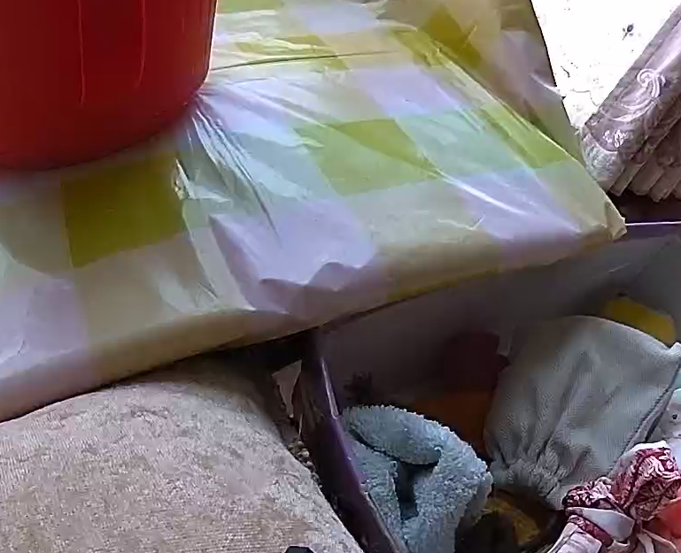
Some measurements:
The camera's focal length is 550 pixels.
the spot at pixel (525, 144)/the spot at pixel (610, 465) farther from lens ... spot at pixel (525, 144)
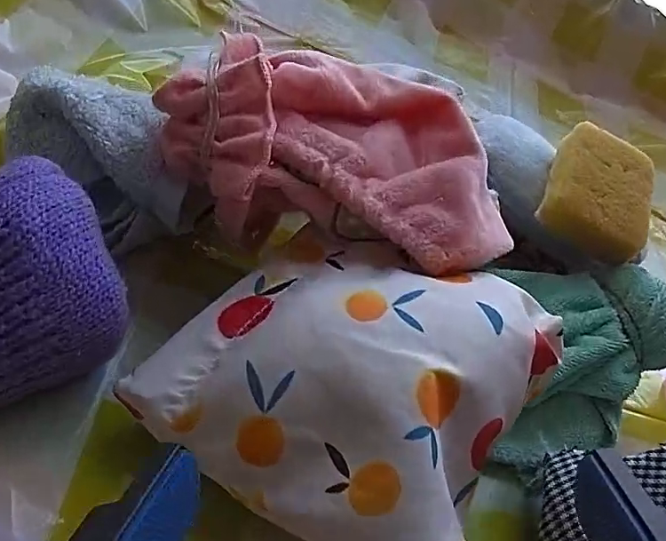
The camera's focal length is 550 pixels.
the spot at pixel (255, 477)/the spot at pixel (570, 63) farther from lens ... spot at pixel (570, 63)
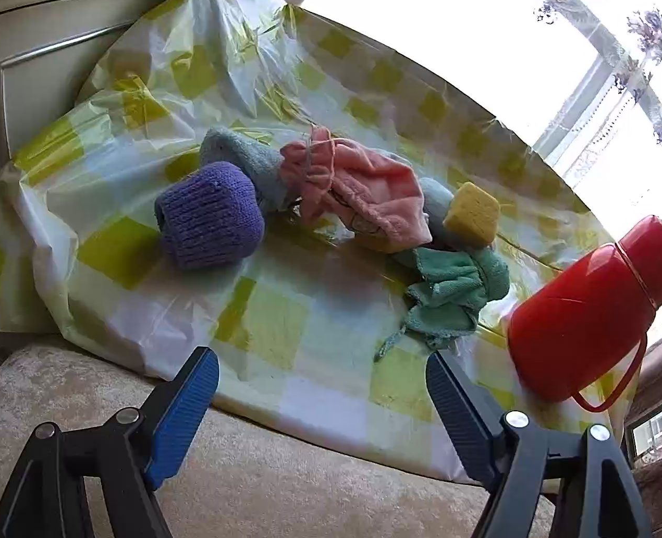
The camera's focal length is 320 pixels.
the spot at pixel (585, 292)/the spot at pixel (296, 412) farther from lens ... spot at pixel (585, 292)
